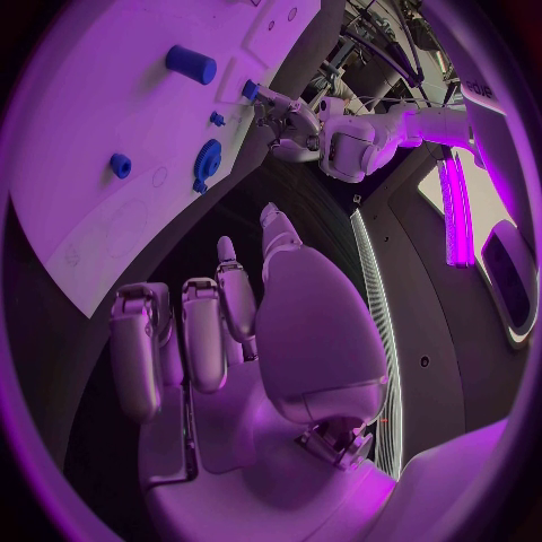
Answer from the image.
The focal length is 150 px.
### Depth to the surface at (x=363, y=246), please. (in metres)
Around 1.9 m.

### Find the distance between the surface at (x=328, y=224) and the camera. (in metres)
Around 1.7 m.

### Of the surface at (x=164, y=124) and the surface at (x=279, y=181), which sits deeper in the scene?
The surface at (x=279, y=181).

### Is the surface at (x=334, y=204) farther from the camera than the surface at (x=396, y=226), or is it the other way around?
The surface at (x=334, y=204).

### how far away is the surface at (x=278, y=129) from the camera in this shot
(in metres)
Around 0.2 m.

